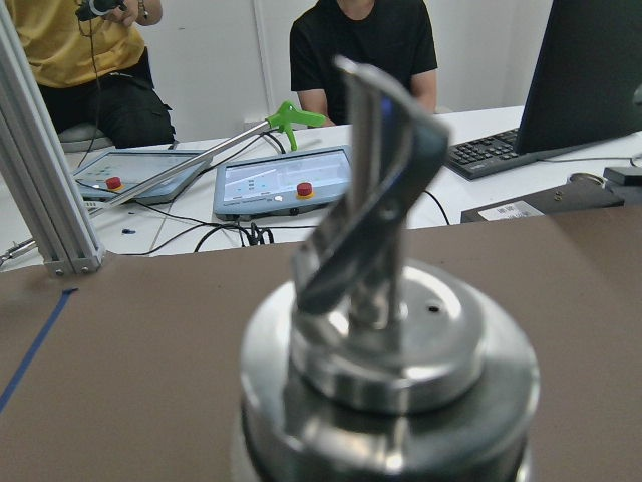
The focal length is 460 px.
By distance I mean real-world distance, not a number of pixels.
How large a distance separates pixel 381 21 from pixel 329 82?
0.774ft

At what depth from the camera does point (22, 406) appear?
1.383ft

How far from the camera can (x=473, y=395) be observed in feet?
0.489

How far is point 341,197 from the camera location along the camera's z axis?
14.7 cm

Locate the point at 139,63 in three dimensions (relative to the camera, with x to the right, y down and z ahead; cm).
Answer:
(-60.5, -58.3, 153.9)

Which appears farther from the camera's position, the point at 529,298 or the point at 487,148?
the point at 487,148

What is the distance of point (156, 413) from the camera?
403 mm

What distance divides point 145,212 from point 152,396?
575 mm

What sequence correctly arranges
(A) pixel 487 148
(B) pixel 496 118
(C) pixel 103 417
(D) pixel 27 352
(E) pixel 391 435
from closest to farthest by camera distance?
(E) pixel 391 435, (C) pixel 103 417, (D) pixel 27 352, (A) pixel 487 148, (B) pixel 496 118

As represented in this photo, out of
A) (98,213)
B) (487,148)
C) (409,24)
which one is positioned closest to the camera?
(98,213)

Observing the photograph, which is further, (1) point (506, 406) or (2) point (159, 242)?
(2) point (159, 242)

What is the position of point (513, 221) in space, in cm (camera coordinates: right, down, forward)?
(24.7, -2.3, 60.0)

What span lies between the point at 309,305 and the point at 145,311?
41.4cm

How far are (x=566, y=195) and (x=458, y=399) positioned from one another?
0.665 m

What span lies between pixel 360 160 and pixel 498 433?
92mm

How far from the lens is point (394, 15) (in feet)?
4.594

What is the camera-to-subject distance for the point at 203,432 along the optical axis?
1.258 feet

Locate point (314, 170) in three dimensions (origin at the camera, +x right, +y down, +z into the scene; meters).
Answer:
(-0.016, -0.142, 0.954)

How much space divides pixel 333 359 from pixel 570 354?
14.01 inches

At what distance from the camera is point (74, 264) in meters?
0.569

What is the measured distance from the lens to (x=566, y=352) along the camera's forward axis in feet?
1.373

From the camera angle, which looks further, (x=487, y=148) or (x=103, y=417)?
(x=487, y=148)

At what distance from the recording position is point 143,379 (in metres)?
0.436
